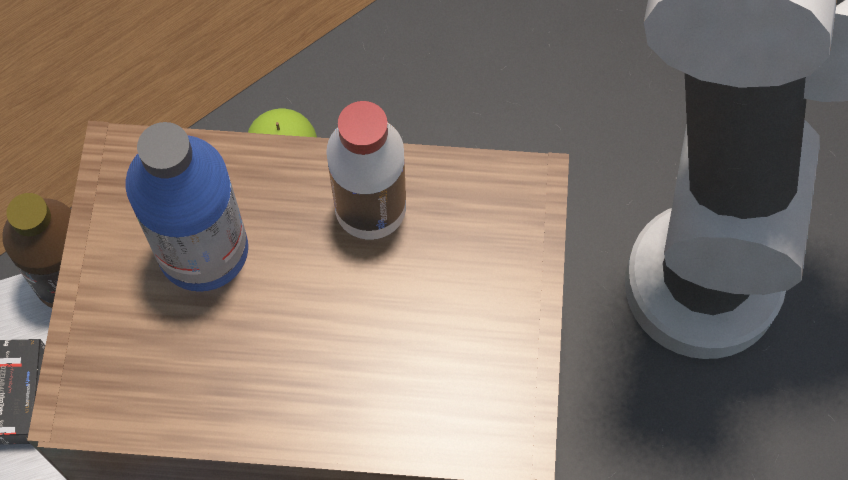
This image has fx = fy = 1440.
Okay, pixel (x=815, y=419) versus the bottle at (x=367, y=172): which one's closer to the camera? Reply in plain English. -> Comparing pixel (x=815, y=419) and the bottle at (x=367, y=172), the smaller distance from the camera belongs to the bottle at (x=367, y=172).
Compute the depth of pixel (x=38, y=245) in camera coordinates. Reply in plain English. -> Pixel (x=38, y=245) is at a depth of 109.2 cm.
Quick one: depth of pixel (x=158, y=214)? Reply in plain English. -> The depth of pixel (x=158, y=214) is 85.8 cm.
I want to know how far pixel (x=186, y=152) is from the camera. Reply in plain English. -> From where the picture was taken, pixel (x=186, y=152) is about 82.9 cm away.
the depth at pixel (x=367, y=231)? Reply in plain English. -> From where the picture was taken, pixel (x=367, y=231) is about 96.4 cm away.
distance pixel (x=815, y=419) and the bottle at (x=367, y=172)
Reply in plain English. -> The distance from pixel (x=815, y=419) to the bottle at (x=367, y=172) is 47.3 cm.
Pixel (x=269, y=129) — depth? Reply in plain English. -> The photo places pixel (x=269, y=129) at a depth of 119.5 cm.
For this image, determine the depth of pixel (x=662, y=333). Reply in plain English. -> The distance from the camera to pixel (x=662, y=333) comes out to 115.3 cm.
